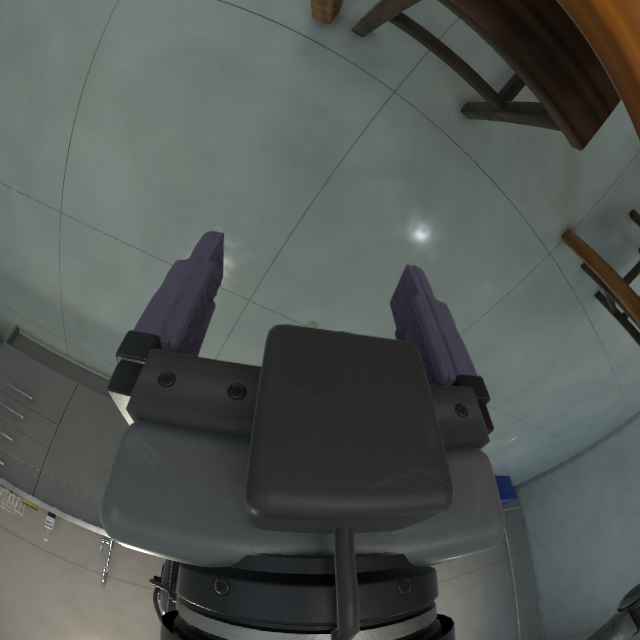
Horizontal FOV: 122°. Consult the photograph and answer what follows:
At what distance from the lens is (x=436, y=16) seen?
45.4 cm

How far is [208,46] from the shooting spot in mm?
520

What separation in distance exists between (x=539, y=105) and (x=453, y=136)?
0.38 meters

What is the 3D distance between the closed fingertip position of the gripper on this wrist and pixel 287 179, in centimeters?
76.6

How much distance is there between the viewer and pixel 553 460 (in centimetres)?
314.6

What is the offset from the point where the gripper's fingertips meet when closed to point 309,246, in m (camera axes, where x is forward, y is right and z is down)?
(0.814, -0.031, -0.216)

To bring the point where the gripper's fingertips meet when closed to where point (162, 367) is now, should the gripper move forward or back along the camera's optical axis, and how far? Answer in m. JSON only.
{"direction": "back", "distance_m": 0.089}

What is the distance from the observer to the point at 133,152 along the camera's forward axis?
70.7 centimetres

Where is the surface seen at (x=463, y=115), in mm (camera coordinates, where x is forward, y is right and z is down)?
(652, 412, -587)

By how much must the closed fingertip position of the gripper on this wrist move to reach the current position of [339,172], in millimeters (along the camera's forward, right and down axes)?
(642, 60, -401)

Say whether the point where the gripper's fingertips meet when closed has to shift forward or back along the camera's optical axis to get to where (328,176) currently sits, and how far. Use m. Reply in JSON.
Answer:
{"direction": "forward", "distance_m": 0.651}

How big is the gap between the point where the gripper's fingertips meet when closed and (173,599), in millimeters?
343

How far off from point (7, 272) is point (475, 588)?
508.1 cm

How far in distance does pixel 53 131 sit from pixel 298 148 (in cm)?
88.6

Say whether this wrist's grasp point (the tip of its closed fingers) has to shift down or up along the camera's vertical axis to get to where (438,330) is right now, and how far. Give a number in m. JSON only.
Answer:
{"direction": "down", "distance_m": 0.031}

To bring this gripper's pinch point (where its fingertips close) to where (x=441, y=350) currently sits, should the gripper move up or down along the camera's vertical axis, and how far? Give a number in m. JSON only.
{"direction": "down", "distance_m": 0.039}

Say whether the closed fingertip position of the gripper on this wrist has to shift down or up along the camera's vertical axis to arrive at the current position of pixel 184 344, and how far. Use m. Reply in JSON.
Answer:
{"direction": "down", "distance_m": 0.036}

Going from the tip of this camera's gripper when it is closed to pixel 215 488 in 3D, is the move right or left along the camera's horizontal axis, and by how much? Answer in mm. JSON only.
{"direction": "left", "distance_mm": 17}

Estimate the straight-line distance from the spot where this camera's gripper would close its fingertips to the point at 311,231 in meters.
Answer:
0.82

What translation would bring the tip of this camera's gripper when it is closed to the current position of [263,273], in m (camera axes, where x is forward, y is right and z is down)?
(0.885, -0.196, -0.138)
